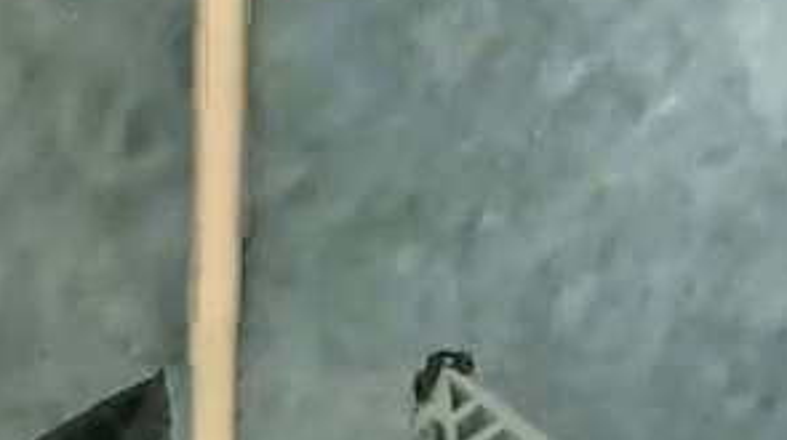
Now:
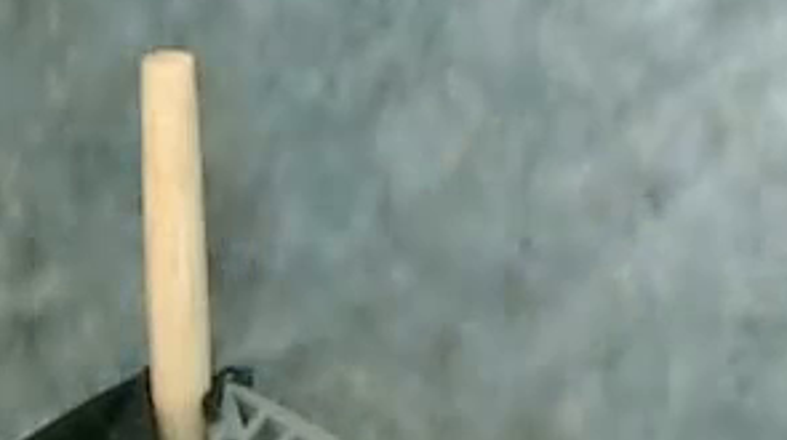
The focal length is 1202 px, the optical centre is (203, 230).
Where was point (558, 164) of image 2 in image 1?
[561, 73]
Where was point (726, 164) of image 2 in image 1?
[695, 77]
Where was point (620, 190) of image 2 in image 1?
[605, 93]
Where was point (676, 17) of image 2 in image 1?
out of view
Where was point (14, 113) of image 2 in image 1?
[133, 17]
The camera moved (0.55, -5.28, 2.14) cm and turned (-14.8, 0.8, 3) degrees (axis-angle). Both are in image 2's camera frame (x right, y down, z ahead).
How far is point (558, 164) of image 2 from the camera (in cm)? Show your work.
In image 1: (561, 73)
Lens distortion: small
Without the rotation = (561, 73) rotated by (14.8, -0.8, -3) degrees = (550, -280)
Disparity in y = -280 - 164 = -444 px
Pixels from centre = -280 - 230 = -510 px
Depth = (focal length * move down - pixels from centre * move ahead) / disparity = (1202 * (-5.28) - (-510) * 2.14) / (-444) = (-6346.56 - (-1091.4)) / (-444) = -5255.16 / (-444) = 11.8 cm
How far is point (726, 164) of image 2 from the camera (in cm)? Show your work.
In image 1: (695, 77)
Lens distortion: small
Without the rotation = (695, 77) rotated by (14.8, -0.8, -3) degrees = (693, -283)
Disparity in y = -283 - 164 = -447 px
Pixels from centre = -283 - 230 = -513 px
Depth = (focal length * move down - pixels from centre * move ahead) / disparity = (1202 * (-5.28) - (-513) * 2.14) / (-447) = (-6346.56 - (-1097.82)) / (-447) = -5248.74 / (-447) = 11.7 cm
